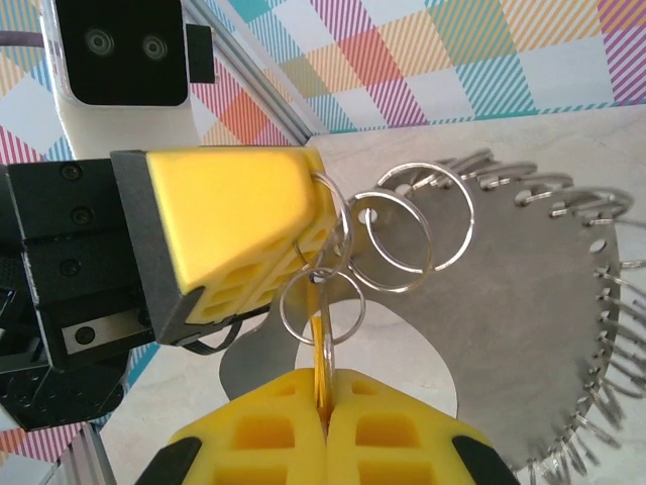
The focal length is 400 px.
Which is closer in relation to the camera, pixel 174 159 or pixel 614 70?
pixel 174 159

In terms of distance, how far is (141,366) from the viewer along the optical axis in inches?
30.46

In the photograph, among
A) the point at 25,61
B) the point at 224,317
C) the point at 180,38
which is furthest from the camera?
the point at 25,61

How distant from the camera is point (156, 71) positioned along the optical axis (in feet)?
0.48

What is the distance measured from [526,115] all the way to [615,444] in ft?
1.37

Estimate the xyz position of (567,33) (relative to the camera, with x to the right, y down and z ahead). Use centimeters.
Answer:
(26.9, -22.6, 42.3)

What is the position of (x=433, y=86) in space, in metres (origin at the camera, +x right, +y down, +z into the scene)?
(0.172, -0.235, 0.589)

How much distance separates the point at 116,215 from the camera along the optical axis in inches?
5.09

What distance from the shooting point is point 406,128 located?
0.67 meters

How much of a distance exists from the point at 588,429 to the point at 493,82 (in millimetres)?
426

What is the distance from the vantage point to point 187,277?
0.276 feet

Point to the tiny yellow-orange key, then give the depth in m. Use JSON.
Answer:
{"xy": [323, 349], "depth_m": 0.080}

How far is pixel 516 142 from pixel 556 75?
86mm

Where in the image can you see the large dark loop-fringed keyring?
(525, 304)

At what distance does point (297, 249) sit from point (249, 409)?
0.04 meters

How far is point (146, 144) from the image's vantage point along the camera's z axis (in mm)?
149

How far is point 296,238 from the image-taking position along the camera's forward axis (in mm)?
86

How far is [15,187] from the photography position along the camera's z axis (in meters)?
0.11

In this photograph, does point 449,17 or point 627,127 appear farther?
point 449,17
